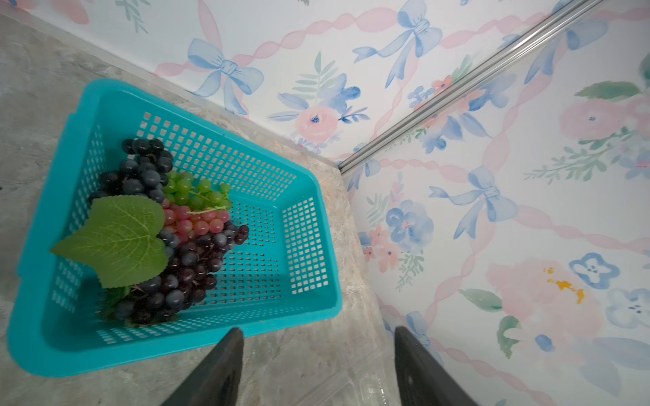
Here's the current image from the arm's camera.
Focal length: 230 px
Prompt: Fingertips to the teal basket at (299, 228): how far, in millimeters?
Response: 366 mm, roughly.

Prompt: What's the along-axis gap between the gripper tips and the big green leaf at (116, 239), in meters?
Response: Roughly 0.097 m.

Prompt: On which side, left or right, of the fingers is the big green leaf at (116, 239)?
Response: Left, judging by the image.

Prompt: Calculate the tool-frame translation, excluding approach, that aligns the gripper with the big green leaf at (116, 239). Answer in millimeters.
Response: It's 172 mm to the left and 20 mm down.

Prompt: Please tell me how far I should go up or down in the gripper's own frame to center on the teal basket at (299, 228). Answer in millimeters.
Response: In the tool frame, the vertical correction needed to align with the teal basket at (299, 228) is 155 mm down.

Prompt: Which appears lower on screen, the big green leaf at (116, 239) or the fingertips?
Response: In the photo, the fingertips appear lower than the big green leaf at (116, 239).

